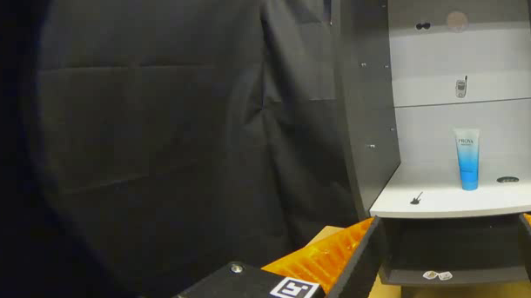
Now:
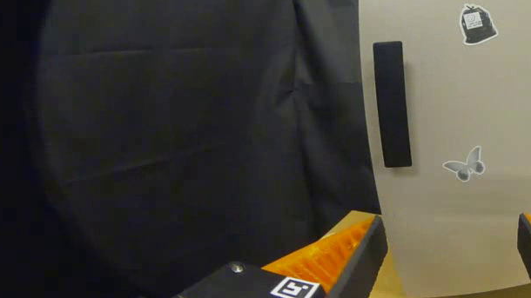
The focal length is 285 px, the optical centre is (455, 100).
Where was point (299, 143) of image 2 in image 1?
[270, 161]
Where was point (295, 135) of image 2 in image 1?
[266, 152]
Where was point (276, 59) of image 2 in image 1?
[245, 76]
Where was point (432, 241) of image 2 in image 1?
moved
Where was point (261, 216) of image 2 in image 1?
[238, 235]
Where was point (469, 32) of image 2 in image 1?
moved
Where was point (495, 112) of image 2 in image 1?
moved
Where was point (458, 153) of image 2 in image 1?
moved
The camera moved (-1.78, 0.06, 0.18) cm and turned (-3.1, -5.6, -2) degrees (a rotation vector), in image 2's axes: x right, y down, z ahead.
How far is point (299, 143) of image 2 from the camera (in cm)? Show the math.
Same point in image 1: (270, 161)
Lens distortion: too large to triangulate
Estimated depth ≈ 97.7 cm
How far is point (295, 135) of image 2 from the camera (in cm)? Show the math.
Same point in image 1: (266, 152)
Lens distortion: too large to triangulate
Estimated depth ≈ 96.6 cm
